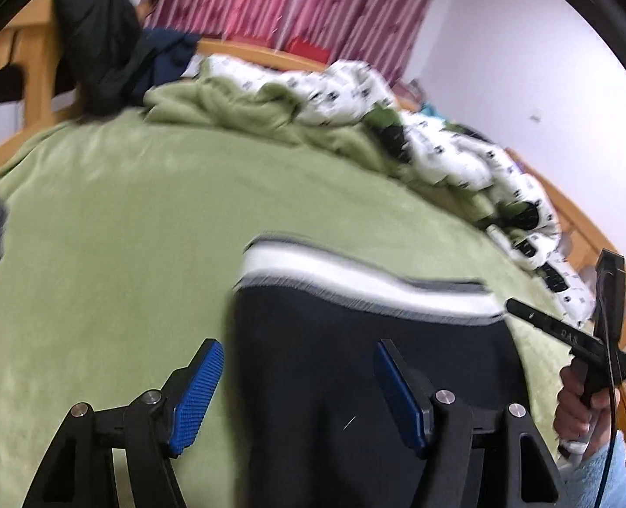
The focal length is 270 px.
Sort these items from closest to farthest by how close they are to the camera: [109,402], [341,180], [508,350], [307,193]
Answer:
[109,402] → [508,350] → [307,193] → [341,180]

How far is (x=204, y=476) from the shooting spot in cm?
11.1

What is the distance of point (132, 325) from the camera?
17.4cm

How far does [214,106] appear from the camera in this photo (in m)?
0.595

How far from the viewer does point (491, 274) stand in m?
0.547

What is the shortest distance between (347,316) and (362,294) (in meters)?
0.030

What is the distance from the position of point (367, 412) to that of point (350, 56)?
8.621ft

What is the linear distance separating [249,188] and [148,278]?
24.8 centimetres

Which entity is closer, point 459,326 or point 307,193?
point 459,326

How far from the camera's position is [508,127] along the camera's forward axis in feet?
4.357

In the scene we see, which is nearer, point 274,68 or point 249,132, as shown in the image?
point 249,132

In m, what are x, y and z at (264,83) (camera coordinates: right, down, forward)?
(-0.119, -0.452, 0.598)

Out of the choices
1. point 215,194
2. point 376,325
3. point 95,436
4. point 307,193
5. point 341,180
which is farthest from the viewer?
point 341,180

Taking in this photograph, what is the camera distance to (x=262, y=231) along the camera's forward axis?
1.102ft

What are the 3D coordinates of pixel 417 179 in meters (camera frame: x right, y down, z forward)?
(0.323, -0.232, 0.766)

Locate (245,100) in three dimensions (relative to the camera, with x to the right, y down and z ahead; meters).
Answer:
(-0.170, -0.409, 0.609)

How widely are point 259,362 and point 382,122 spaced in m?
0.750

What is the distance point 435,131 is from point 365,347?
84.4cm

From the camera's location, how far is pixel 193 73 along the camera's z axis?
71.7 centimetres

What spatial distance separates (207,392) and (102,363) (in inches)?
5.08

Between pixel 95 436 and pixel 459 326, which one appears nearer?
pixel 95 436

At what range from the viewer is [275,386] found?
146 millimetres

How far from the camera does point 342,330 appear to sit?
0.196 metres
